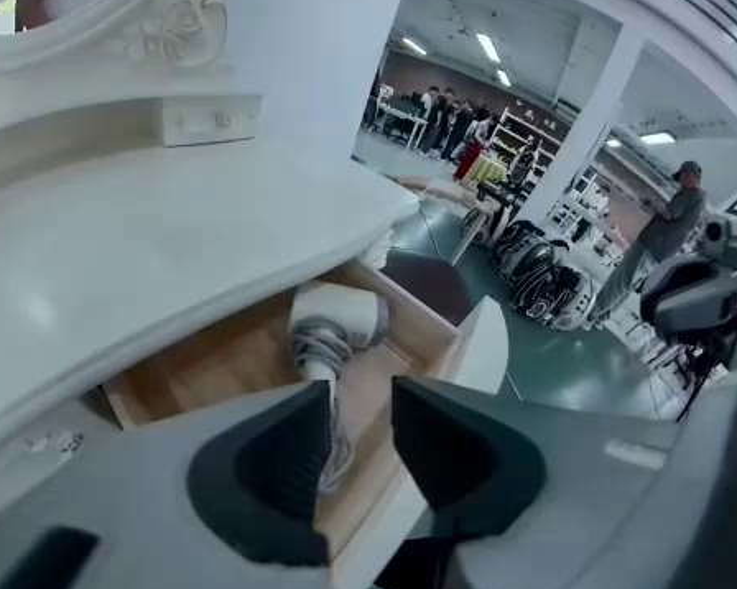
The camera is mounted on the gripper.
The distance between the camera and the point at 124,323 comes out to 0.131m.
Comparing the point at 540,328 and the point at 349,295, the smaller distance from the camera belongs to the point at 349,295.
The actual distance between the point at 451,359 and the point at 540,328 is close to 1.959m.
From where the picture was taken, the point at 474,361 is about 0.273m away.
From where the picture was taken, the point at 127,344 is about 0.126m away.
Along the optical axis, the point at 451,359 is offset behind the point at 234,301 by 0.097m.
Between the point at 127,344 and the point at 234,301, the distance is 0.085m.
